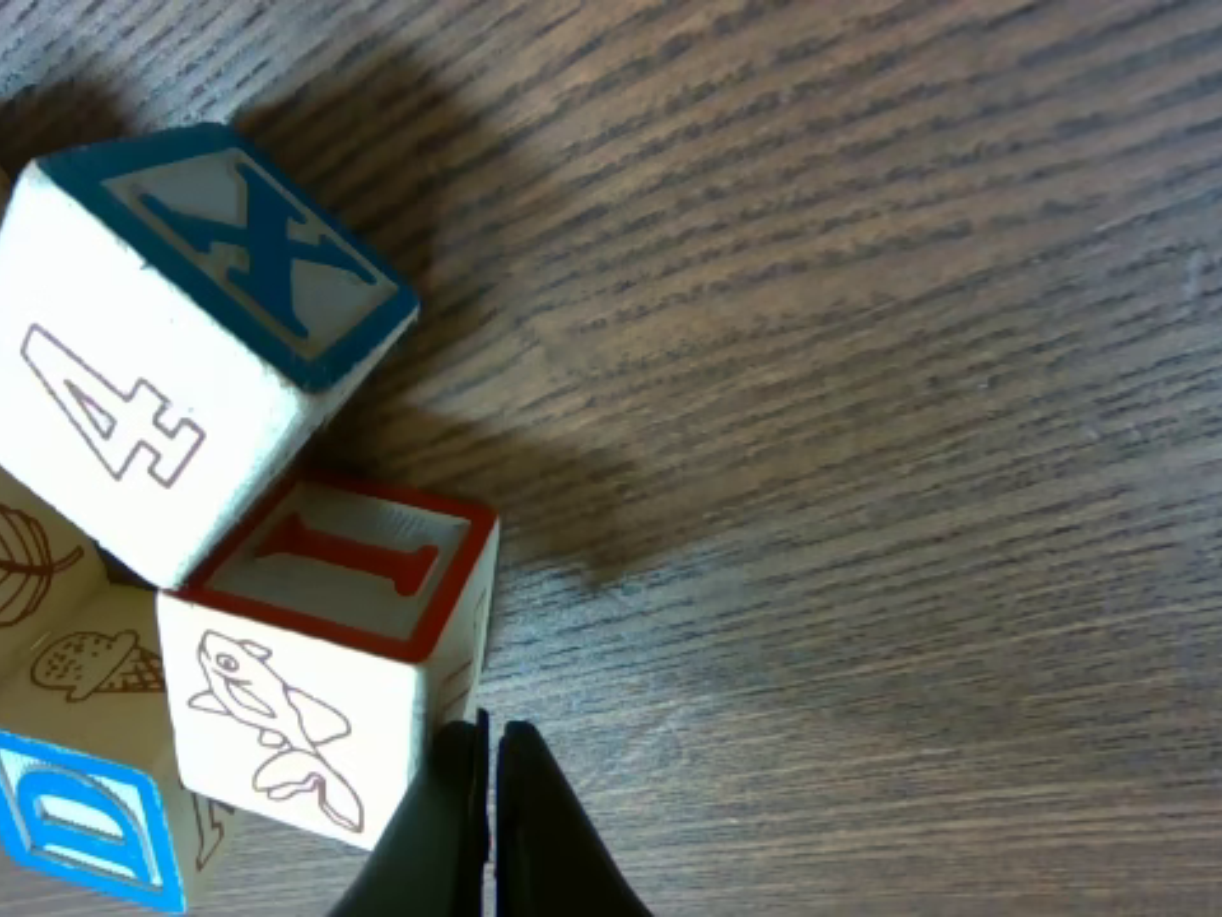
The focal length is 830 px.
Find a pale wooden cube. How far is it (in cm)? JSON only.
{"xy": [189, 314], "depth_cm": 6.7}
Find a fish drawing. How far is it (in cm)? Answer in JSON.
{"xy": [248, 691], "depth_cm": 8.7}
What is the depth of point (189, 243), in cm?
7.1
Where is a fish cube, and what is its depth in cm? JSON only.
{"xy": [327, 620], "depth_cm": 8.3}
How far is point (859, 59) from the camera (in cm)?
7.2
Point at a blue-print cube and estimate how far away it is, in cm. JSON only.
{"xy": [100, 818], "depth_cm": 10.8}
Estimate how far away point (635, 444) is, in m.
0.095
